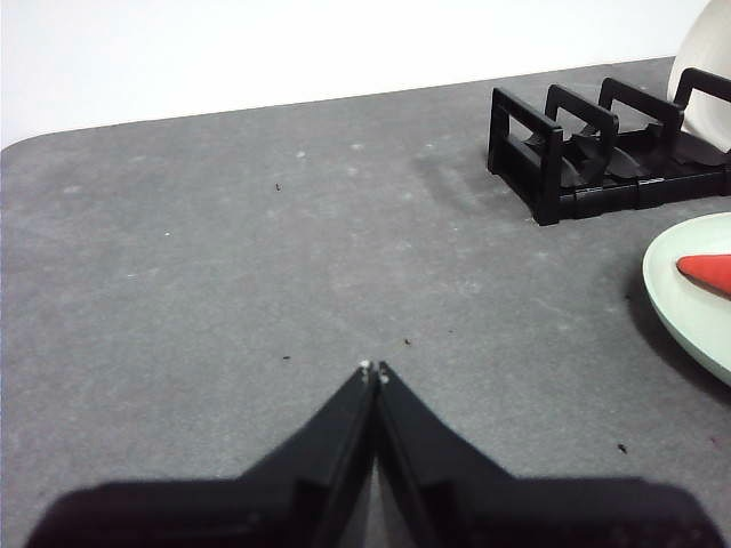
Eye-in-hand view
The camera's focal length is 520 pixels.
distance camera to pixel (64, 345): 0.325m
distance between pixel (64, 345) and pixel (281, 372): 0.144m
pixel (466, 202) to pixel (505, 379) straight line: 0.207m
